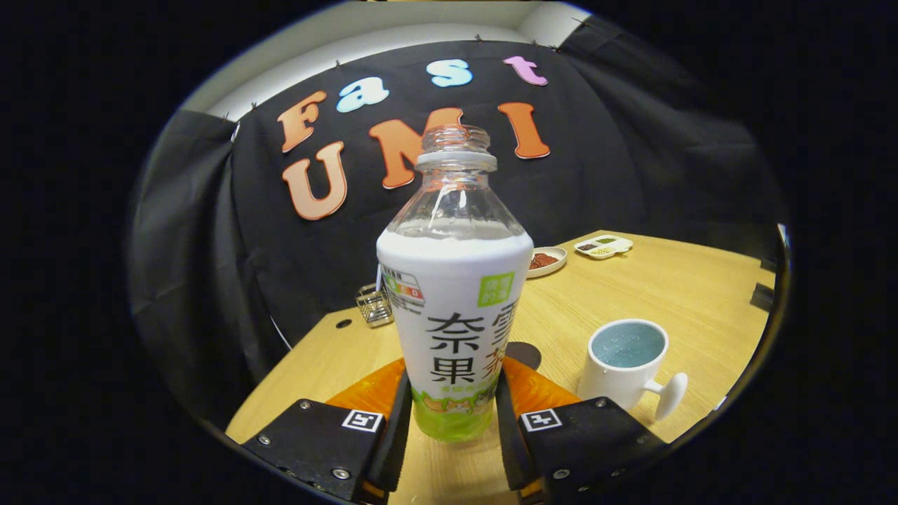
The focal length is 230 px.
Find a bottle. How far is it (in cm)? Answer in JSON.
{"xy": [453, 243], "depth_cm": 6.8}
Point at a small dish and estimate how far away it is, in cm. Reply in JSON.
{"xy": [553, 251], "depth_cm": 63.8}
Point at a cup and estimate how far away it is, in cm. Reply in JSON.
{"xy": [628, 344], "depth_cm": 16.0}
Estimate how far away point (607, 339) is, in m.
0.17
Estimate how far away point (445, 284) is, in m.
0.07
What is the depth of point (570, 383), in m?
0.21
